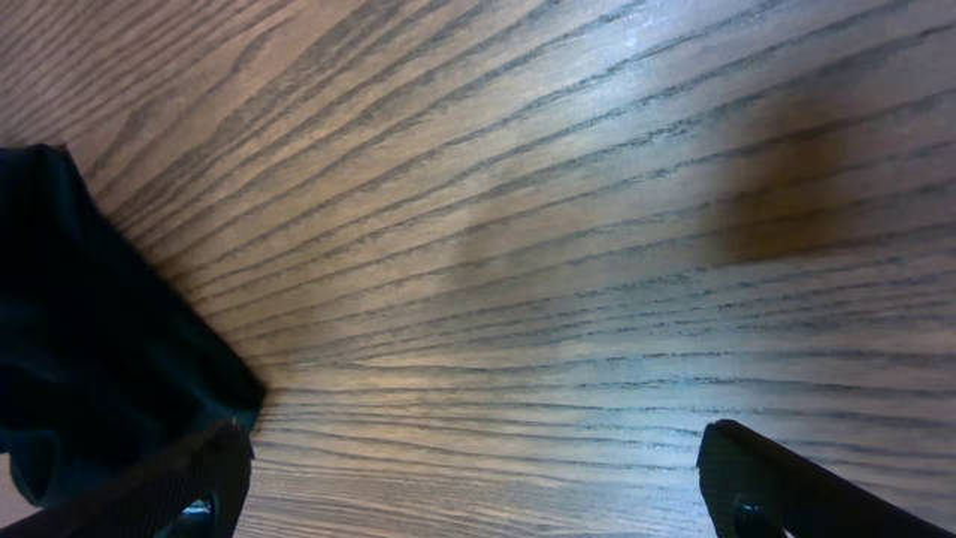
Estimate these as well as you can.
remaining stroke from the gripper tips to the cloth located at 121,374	9.9 cm
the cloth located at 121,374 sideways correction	15.5 cm to the left
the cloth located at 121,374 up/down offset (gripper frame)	5.9 cm down
